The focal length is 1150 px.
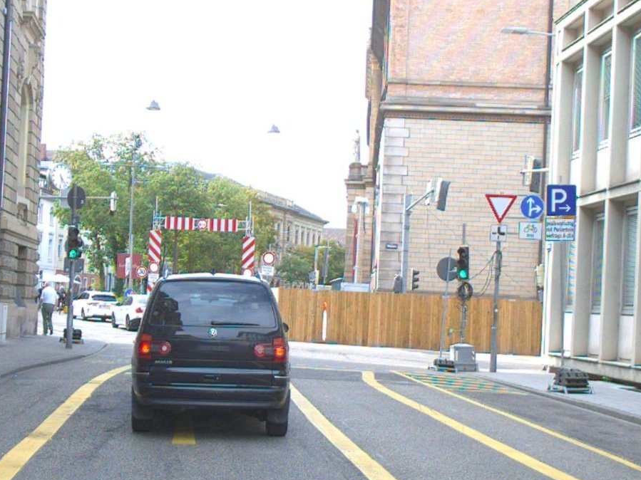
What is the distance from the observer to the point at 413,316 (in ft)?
146

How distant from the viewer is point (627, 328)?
25.9 meters

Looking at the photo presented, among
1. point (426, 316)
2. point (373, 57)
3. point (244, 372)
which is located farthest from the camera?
point (373, 57)

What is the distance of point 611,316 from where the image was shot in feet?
85.7

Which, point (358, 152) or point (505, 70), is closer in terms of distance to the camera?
point (505, 70)

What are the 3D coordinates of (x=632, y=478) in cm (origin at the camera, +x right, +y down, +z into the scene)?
(297, 218, 1130)

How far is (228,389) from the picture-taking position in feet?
39.1

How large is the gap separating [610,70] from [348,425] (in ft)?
53.7

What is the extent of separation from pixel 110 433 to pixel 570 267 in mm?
19681

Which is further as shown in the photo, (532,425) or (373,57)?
(373,57)

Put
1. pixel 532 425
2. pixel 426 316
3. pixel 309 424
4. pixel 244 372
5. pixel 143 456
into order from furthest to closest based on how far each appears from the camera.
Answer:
pixel 426 316
pixel 532 425
pixel 309 424
pixel 244 372
pixel 143 456

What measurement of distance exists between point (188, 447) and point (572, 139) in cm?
2103

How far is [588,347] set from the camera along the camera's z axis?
92.8ft

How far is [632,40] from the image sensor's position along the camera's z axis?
26655mm

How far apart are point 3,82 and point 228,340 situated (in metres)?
21.6

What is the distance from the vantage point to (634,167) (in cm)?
2611

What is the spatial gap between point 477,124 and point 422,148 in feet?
8.23

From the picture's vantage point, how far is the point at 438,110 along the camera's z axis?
164ft

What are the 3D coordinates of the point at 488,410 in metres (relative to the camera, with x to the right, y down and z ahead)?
(2.51, 2.45, 17.57)

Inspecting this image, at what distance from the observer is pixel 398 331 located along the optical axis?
44.5 meters

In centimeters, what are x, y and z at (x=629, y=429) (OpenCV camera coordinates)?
(416, 245, 1603)

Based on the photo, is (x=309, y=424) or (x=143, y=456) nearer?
(x=143, y=456)

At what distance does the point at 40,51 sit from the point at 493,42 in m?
22.4
